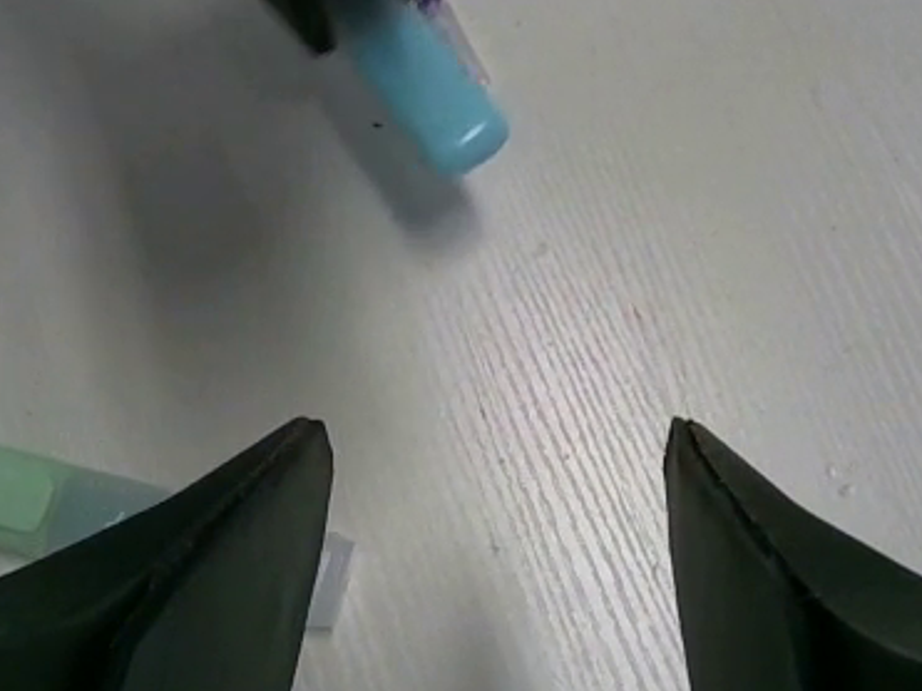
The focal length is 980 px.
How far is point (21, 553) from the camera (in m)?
0.236
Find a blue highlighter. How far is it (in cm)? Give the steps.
Pixel: (401, 50)
Edge pixels: (368, 83), (438, 29)
Apparent size = √((438 − 368)² + (83 − 29)²) = 88 px
Real size ≈ 2.3 cm
Distance from the camera = focal length × real size ÷ apparent size = 980 × 2.3 ÷ 88 = 25.6 cm
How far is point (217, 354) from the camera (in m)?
0.262
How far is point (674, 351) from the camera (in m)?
0.275
